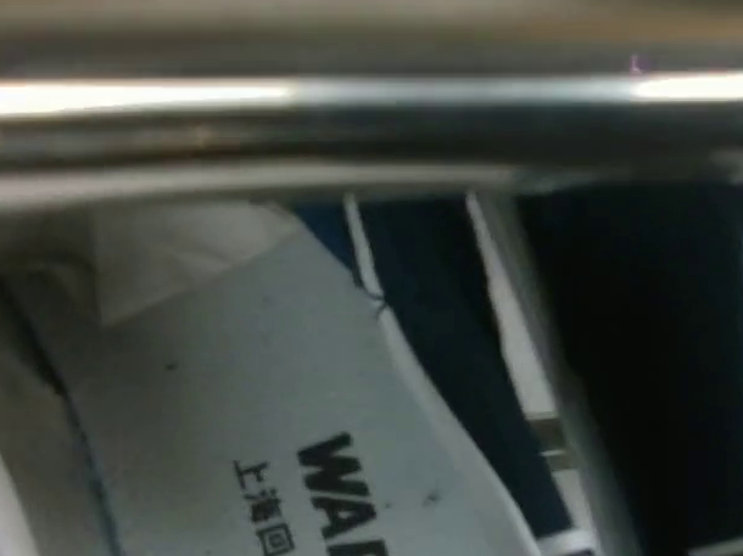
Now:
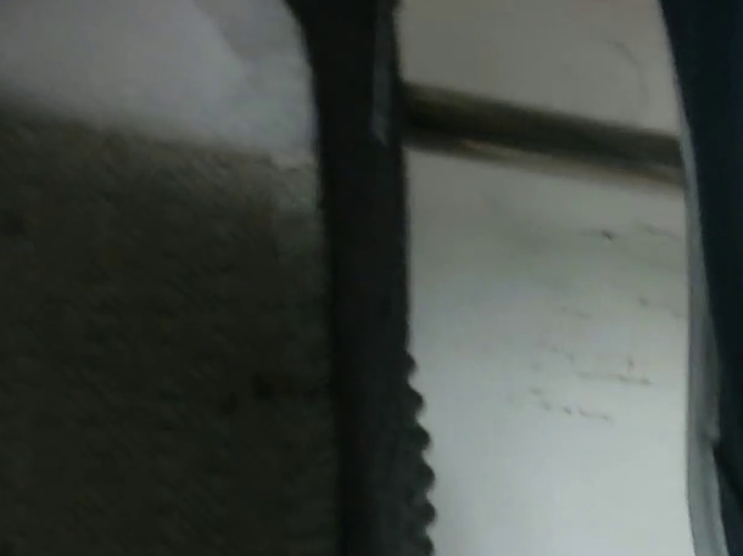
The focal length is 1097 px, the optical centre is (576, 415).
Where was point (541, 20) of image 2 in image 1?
hidden
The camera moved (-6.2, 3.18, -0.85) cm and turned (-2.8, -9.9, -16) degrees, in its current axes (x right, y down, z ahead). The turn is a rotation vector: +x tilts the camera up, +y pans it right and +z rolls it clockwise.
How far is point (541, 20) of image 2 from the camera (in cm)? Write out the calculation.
Match in image 1: hidden, so can't triangulate
Depth ≈ 27.2 cm
